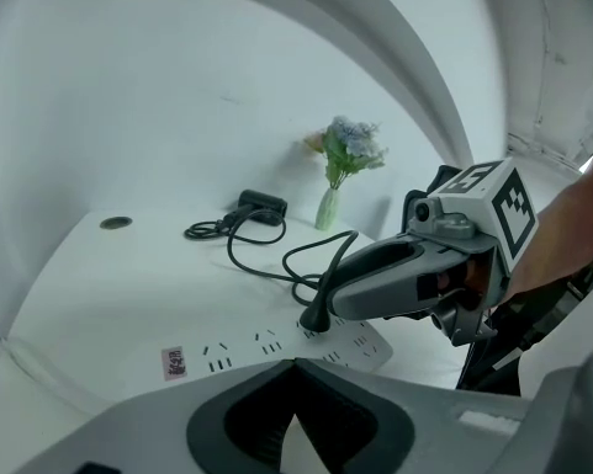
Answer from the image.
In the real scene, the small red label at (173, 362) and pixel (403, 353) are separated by 0.264 meters, point to point.
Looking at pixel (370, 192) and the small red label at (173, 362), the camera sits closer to the small red label at (173, 362).
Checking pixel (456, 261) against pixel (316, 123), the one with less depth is pixel (456, 261).
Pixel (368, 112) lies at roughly 0.647 meters from the camera.
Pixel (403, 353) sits 0.199 meters from the camera.
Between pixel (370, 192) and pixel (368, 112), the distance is 0.356 meters.
